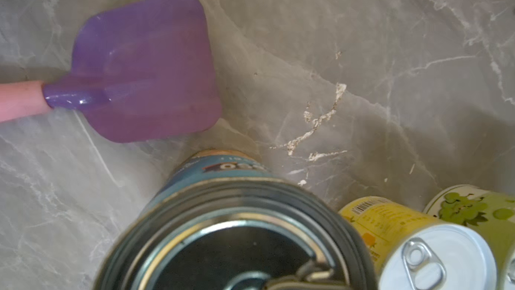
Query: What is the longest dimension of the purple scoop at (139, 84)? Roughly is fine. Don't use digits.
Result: Four inches.
